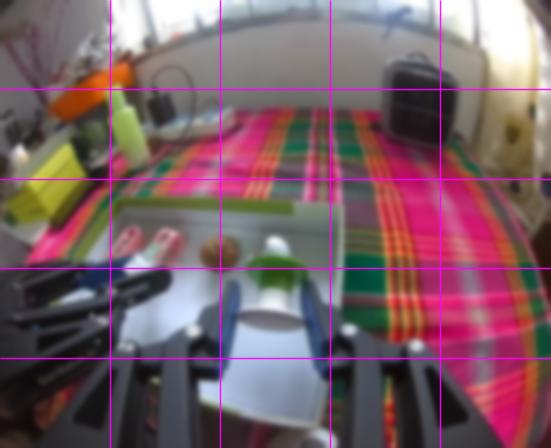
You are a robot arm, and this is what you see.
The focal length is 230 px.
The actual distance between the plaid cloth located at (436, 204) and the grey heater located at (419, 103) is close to 5.7 inches.
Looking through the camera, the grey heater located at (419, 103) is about 9.2 inches away.
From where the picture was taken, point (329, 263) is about 6.7 inches away.
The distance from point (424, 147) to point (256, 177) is 9.9 inches.
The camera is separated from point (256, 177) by 10.2 inches.
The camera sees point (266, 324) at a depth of 4.1 inches.
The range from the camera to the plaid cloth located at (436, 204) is 8.0 inches.
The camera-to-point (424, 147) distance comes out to 10.7 inches.
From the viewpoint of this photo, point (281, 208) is 7.0 inches away.
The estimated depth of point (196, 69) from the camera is 18.2 inches.
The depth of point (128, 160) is 12.8 inches.
